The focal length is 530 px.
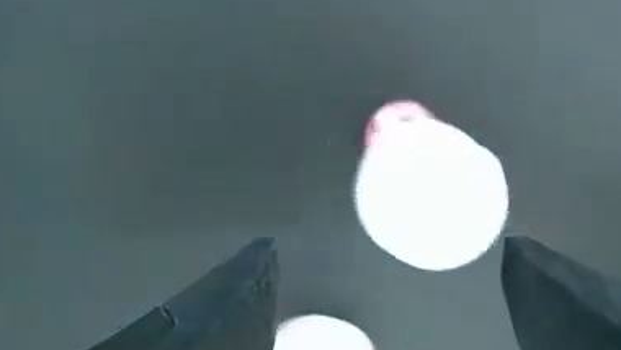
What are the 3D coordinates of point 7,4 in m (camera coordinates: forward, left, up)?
(0.149, 0.081, 0.046)

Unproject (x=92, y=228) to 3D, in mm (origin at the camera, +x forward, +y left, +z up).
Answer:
(168, 66, -16)

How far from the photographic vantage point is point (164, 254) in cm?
17.0

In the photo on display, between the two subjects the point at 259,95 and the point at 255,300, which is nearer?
the point at 255,300

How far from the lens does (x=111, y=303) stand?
0.175 m

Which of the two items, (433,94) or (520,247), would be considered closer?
(520,247)

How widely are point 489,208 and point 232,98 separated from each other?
92 mm

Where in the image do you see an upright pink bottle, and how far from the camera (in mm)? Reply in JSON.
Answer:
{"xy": [430, 195], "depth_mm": 83}

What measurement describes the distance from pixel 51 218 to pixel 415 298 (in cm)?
11.7

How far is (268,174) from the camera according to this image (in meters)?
0.162

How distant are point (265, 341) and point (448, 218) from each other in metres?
0.039

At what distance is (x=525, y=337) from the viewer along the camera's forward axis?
9.3 cm

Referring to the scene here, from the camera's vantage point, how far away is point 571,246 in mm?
166

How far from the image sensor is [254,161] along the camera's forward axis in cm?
16.1

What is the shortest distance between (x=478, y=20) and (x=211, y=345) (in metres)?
0.118

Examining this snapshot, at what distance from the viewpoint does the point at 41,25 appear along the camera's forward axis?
150 millimetres

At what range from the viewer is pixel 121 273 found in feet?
0.566

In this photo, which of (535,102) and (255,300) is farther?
(535,102)
